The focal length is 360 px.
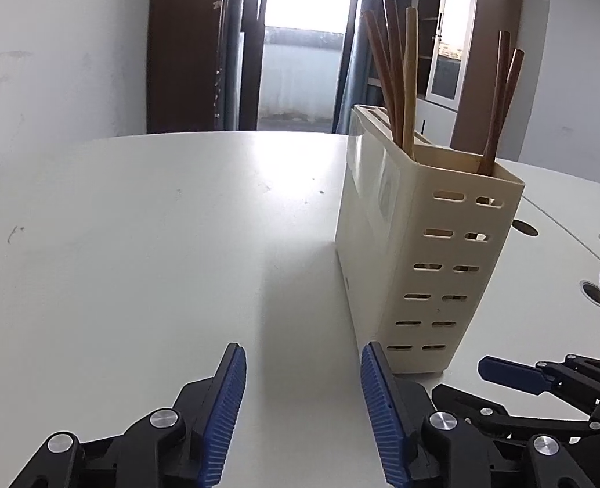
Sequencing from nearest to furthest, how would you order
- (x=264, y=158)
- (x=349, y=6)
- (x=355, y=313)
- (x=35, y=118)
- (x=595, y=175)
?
(x=355, y=313) → (x=264, y=158) → (x=35, y=118) → (x=595, y=175) → (x=349, y=6)

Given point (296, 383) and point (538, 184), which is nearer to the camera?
point (296, 383)

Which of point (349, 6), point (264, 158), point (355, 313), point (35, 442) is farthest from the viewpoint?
point (349, 6)

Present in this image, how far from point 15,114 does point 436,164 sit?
0.976 meters

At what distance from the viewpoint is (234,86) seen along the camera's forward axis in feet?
9.285

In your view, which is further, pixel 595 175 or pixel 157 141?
pixel 595 175

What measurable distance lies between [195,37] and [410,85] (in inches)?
80.04

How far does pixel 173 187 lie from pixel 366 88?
277.9 cm

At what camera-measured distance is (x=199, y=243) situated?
1.298 feet

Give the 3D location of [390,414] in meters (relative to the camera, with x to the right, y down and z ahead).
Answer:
(0.024, 0.044, 0.083)

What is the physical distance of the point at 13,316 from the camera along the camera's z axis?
253mm

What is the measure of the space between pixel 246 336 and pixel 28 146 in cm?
91.7

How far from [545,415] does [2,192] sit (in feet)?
2.767

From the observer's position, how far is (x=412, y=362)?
0.785 feet

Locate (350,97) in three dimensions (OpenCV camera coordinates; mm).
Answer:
(438, -1274, 2907)

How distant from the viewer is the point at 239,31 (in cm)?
261.2

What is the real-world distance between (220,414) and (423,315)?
16.5 cm

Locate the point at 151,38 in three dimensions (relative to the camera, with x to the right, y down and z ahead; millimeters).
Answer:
(-863, -1222, 1713)

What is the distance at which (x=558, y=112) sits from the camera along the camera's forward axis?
179.7 centimetres

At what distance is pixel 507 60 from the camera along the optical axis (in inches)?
7.26

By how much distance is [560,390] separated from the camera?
0.160 meters

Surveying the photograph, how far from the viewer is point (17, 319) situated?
9.86 inches

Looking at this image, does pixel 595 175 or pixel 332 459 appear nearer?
pixel 332 459
